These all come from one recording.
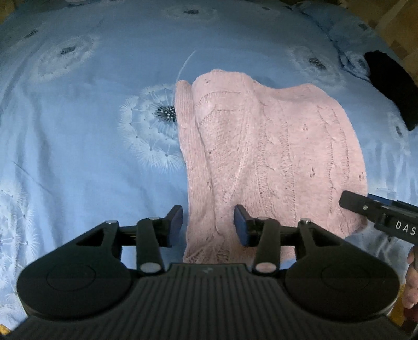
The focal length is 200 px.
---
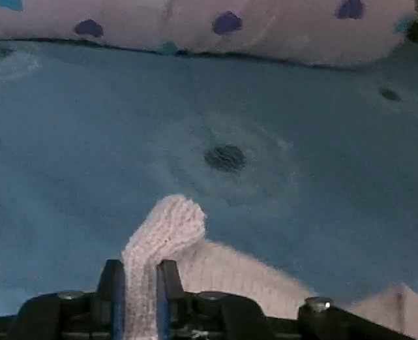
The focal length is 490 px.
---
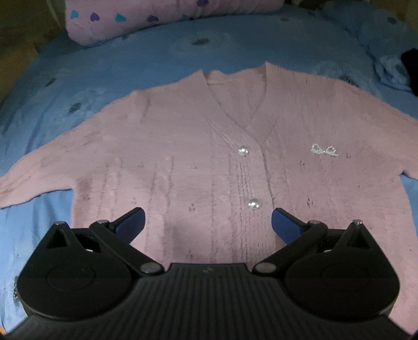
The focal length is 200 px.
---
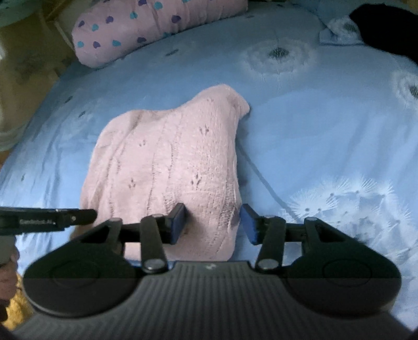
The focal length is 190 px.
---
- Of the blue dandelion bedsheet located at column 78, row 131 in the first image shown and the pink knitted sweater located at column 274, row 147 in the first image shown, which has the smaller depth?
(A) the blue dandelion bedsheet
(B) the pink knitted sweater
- B
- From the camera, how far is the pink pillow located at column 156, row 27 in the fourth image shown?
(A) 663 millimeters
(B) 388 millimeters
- A
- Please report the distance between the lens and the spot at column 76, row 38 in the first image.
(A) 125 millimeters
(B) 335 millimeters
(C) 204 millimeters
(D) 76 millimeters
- B
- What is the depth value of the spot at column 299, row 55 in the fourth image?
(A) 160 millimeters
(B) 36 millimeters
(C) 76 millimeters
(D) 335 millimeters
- D
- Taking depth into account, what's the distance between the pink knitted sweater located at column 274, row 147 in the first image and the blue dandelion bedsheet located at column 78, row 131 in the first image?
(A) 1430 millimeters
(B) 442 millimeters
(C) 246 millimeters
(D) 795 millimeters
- C
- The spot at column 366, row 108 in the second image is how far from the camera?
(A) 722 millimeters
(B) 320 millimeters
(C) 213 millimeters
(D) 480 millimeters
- A
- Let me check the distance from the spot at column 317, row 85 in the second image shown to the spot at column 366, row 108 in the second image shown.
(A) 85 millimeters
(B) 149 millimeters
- A
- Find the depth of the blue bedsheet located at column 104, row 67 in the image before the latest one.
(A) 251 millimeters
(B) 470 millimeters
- B
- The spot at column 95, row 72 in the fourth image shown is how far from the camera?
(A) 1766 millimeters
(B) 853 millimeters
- B
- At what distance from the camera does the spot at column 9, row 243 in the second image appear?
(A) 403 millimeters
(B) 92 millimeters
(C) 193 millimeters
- A
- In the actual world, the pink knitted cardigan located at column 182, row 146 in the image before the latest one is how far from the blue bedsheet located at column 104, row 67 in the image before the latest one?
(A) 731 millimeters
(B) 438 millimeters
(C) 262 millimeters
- B
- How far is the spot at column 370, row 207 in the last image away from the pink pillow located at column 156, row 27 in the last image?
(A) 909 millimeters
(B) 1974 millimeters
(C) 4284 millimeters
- A
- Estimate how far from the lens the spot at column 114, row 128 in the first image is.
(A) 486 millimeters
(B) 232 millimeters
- B
